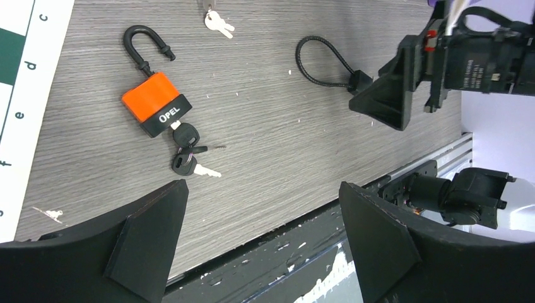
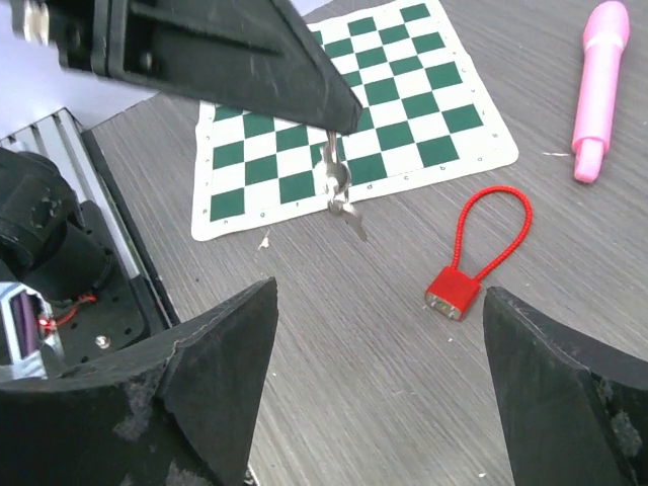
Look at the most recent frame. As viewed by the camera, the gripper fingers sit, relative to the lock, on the left.
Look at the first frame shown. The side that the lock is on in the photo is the left.
